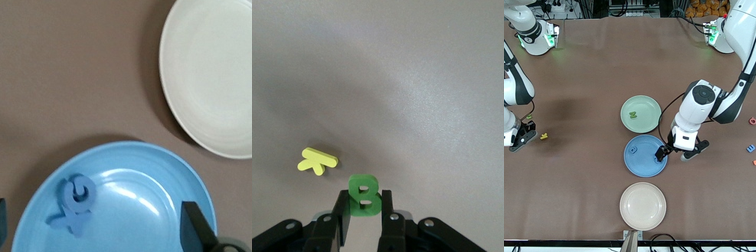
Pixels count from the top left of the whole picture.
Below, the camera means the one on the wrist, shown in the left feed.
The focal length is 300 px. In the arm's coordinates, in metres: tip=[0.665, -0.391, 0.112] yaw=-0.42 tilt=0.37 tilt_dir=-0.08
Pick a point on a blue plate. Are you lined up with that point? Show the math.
Blue plate: at (118, 246)
Where the gripper would land: (62, 178)
Gap right in the picture ≈ 0.057 m
Gap up in the picture ≈ -0.073 m
Picture right, in the arm's axes = (cos(yaw), sin(yaw)) = (cos(-0.42), sin(-0.42)) = (0.913, -0.408)
Picture up, in the arm's axes = (-sin(yaw), cos(yaw)) = (0.408, 0.913)
Move = gap right × picture right + gap up × picture up = 0.057 × (0.913, -0.408) + (-0.073) × (0.408, 0.913) = (0.022, -0.090) m
Goal = tip + move = (0.665, -0.391) + (0.022, -0.090) = (0.687, -0.481) m
Distance to move = √(0.022² + (-0.090)²) = 0.093 m
Lined up (within 0.02 m)? 0.093 ≥ 0.02, so no
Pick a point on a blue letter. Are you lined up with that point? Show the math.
Blue letter: at (74, 204)
Where the gripper would land: (62, 178)
Gap right in the picture ≈ 0.012 m
Gap up in the picture ≈ -0.024 m
Picture right, in the arm's axes = (cos(yaw), sin(yaw)) = (cos(-0.42), sin(-0.42)) = (0.913, -0.408)
Picture up, in the arm's axes = (-sin(yaw), cos(yaw)) = (0.408, 0.913)
Move = gap right × picture right + gap up × picture up = 0.012 × (0.913, -0.408) + (-0.024) × (0.408, 0.913) = (0.001, -0.027) m
Goal = tip + move = (0.665, -0.391) + (0.001, -0.027) = (0.666, -0.418) m
Distance to move = √(0.001² + (-0.027)²) = 0.027 m
Lined up (within 0.02 m)? 0.027 ≥ 0.02, so no
